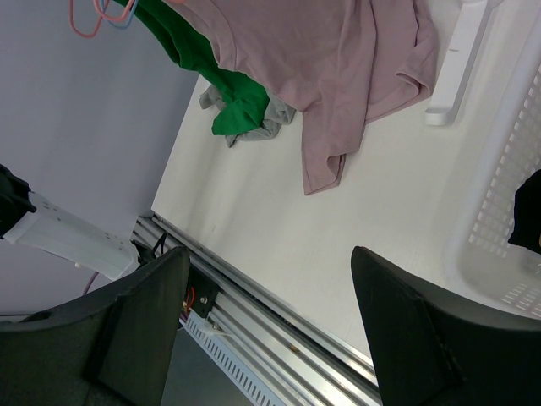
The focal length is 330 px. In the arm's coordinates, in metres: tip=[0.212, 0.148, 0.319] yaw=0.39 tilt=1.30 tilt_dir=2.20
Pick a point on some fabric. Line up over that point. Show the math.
Fabric: at (348, 63)
Going straight down, the gripper lands at: (452, 292)
Error right in the image ≈ -0.079 m
Error up in the image ≈ 0.344 m
Image right, in the arm's axes = (cos(yaw), sin(yaw)) = (cos(0.39), sin(0.39)) = (0.925, 0.380)
Image up, in the arm's axes = (-sin(yaw), cos(yaw)) = (-0.380, 0.925)
Move = error right × image right + error up × image up = -0.079 × (0.925, 0.380) + 0.344 × (-0.380, 0.925) = (-0.204, 0.288) m
Goal = tip + move = (0.212, 0.148) + (-0.204, 0.288) = (0.008, 0.436) m
Distance to move = √((-0.204)² + 0.288²) = 0.353 m
Lined up before the move (within 0.02 m)? 0.353 ≥ 0.02, so no
